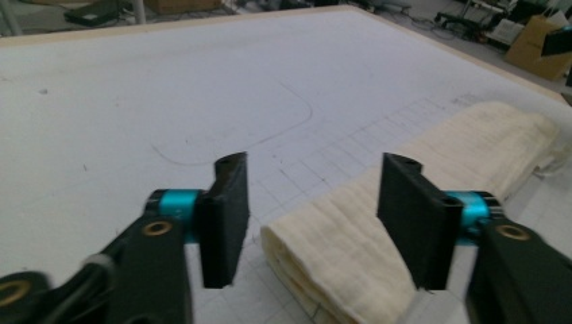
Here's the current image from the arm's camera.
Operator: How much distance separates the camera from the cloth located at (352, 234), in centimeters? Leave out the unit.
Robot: 15.4
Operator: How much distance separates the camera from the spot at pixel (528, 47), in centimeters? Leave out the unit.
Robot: 238.7
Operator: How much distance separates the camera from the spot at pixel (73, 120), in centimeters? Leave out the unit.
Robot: 21.4
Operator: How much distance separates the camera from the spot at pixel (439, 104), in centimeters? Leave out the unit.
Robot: 32.8
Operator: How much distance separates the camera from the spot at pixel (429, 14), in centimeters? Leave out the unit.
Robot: 326.7
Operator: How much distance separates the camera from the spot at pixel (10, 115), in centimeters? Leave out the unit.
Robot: 20.8
